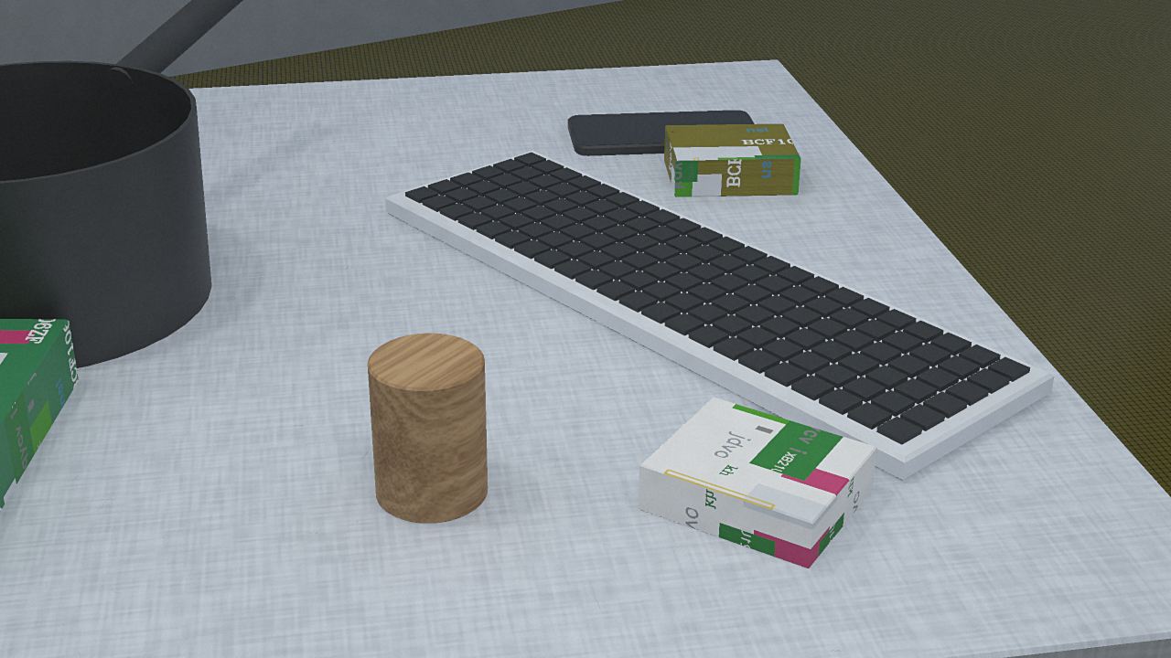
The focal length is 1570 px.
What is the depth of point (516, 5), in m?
3.676
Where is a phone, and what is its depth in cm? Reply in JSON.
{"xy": [639, 130], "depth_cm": 118.1}
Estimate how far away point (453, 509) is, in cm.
74.0
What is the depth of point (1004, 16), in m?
3.735
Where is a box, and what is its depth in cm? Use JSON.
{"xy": [731, 160], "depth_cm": 107.8}
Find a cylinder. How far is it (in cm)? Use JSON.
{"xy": [428, 427], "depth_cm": 71.5}
